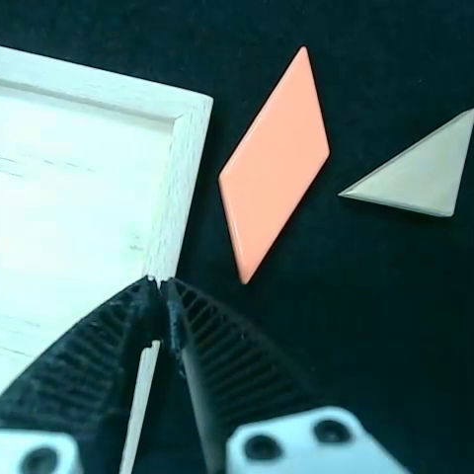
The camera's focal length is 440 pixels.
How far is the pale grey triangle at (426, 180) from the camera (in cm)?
13.8
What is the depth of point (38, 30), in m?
0.141
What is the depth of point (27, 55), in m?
0.139
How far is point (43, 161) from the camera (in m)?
0.141
